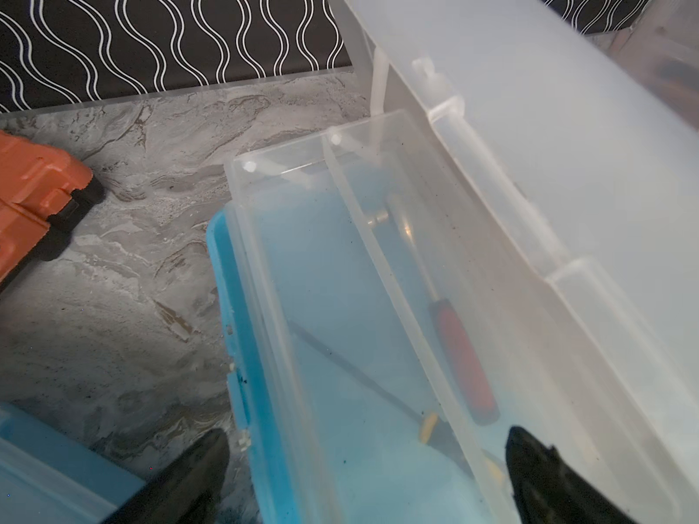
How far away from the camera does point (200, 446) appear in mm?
85

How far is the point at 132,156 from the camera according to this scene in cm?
35.0

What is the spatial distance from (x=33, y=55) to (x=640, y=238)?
57.4 centimetres

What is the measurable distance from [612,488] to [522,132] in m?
0.169

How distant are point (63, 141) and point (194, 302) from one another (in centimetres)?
26.3

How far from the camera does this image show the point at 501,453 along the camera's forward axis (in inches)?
7.15

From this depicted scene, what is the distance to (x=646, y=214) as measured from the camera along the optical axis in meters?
0.087

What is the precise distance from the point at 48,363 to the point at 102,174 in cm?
18.4

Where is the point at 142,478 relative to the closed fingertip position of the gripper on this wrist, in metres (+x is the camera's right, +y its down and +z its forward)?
(-0.156, 0.101, 0.135)

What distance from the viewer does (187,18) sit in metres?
0.366

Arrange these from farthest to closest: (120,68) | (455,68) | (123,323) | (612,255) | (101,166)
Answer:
1. (120,68)
2. (101,166)
3. (123,323)
4. (455,68)
5. (612,255)

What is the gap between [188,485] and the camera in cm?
7.9

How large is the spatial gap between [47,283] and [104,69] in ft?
0.885

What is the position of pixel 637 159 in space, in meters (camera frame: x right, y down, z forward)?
(0.102, -0.034, 0.095)

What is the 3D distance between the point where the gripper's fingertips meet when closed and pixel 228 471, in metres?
0.192

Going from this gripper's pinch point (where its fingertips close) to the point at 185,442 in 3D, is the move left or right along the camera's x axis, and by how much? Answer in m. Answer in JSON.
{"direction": "left", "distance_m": 0.131}

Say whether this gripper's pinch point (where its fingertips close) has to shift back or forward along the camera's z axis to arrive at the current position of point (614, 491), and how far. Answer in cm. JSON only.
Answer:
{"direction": "forward", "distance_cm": 4.3}

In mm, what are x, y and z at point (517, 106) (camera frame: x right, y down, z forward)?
(66, -57, 108)

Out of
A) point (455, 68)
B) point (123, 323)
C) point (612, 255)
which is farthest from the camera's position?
point (123, 323)

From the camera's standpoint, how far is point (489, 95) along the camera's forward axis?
11.1cm

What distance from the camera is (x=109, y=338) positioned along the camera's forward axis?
0.269 metres

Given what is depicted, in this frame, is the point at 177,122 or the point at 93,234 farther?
the point at 177,122

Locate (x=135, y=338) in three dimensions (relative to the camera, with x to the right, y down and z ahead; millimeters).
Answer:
(-182, 61, 269)

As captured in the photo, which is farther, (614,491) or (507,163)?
(614,491)

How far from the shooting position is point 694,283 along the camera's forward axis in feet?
0.256

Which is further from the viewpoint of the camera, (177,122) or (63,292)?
(177,122)

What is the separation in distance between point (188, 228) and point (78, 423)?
167 millimetres
